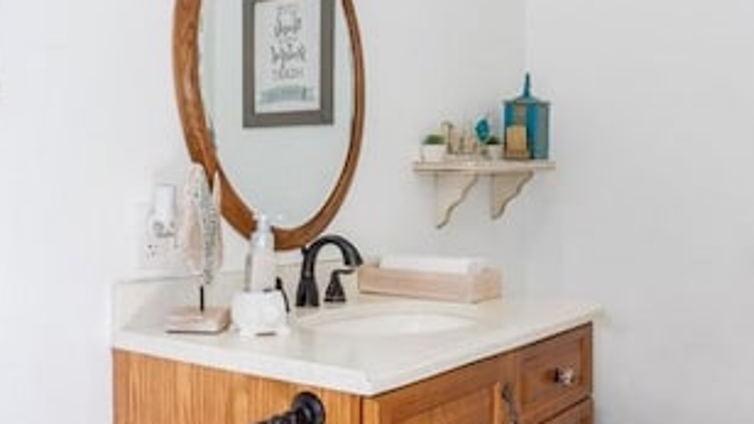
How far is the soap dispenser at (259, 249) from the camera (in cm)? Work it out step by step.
Edge pixels: (261, 215), (261, 292)
Real span ≈ 15.0 cm
Span in pixels = 292 − 215 = 77 px
Focal length ≈ 800 px
Depth = focal length × real span / span in pixels = 800 × 15.0 / 77 = 155.8 cm
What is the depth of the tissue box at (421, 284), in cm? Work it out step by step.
Edge pixels: (357, 283), (501, 286)
Real span ≈ 34.9 cm
Span in pixels = √((501 − 357)² + (286 − 283)²) = 144 px
Depth = focal length × real span / span in pixels = 800 × 34.9 / 144 = 193.9 cm
